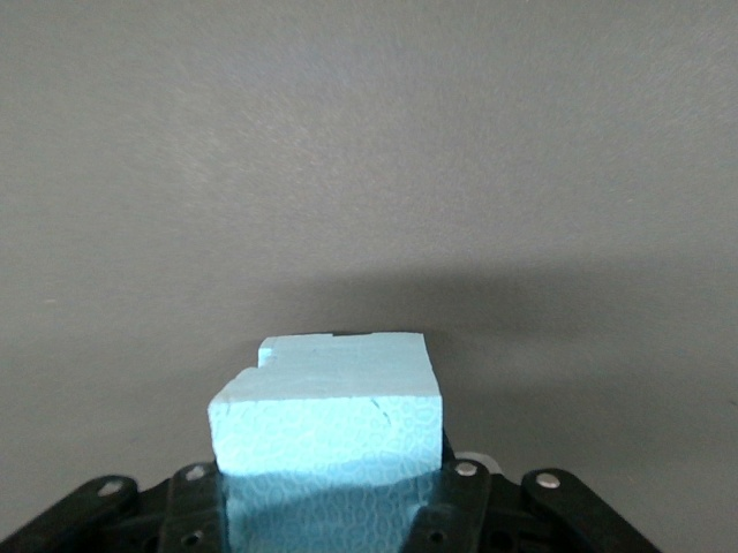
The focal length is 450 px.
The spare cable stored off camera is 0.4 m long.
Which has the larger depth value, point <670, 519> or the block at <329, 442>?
Point <670, 519>

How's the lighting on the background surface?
Dim and uneven, with soft shadows.

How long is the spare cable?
The spare cable is 0.4 m long.

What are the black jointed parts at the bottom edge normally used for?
They're gripper fingers, used for grasping and holding objects.

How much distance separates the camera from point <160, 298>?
184 millimeters

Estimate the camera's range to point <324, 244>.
180 millimeters

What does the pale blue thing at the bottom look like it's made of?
Foam, probably polystyrene.

